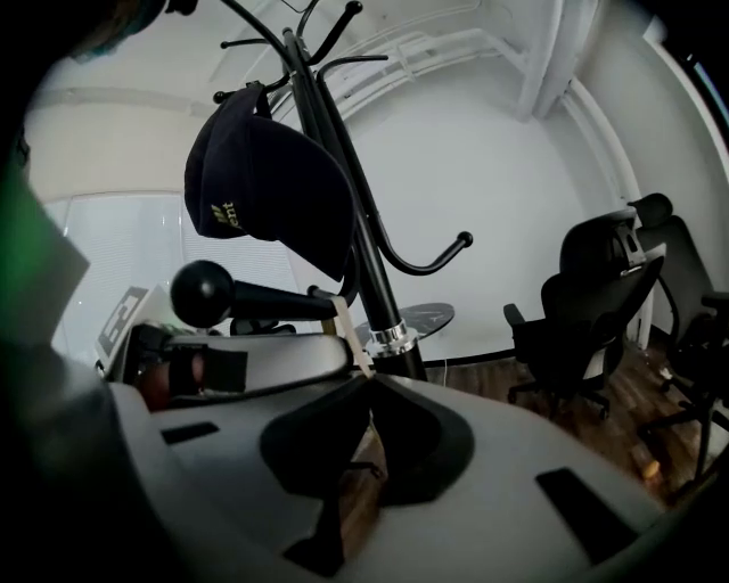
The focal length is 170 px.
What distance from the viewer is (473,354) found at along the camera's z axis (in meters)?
1.408

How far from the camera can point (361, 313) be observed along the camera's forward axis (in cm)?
184.9

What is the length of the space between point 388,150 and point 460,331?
1.845 metres

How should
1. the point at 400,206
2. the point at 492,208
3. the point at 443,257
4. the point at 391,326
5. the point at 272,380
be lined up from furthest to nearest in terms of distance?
the point at 400,206
the point at 492,208
the point at 443,257
the point at 391,326
the point at 272,380

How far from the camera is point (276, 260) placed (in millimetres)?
1764

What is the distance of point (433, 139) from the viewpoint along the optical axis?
1201mm

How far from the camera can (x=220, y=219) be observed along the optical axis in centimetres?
10.9

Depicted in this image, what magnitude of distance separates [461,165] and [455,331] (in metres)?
1.458

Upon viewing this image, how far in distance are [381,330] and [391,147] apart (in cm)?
188.6

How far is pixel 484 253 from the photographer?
1.227m

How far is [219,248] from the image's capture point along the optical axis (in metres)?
1.273

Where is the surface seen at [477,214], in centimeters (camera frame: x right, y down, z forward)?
(88.5, -60.4, 119.1)

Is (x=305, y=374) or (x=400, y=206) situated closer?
(x=305, y=374)

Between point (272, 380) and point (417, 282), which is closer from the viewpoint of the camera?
point (272, 380)

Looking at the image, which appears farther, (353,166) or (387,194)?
(387,194)

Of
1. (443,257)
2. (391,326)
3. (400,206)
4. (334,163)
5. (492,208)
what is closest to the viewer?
(334,163)

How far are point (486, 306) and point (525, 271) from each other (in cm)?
43.6

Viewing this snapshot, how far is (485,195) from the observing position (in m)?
1.128

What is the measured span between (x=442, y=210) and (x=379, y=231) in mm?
1443

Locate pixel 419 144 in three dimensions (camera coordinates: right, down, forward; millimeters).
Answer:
(470, -1329, 1263)

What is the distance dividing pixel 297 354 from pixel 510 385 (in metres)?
1.651

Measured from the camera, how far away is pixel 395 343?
149 millimetres

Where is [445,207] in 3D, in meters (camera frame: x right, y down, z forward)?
(0.651, -0.683, 1.293)
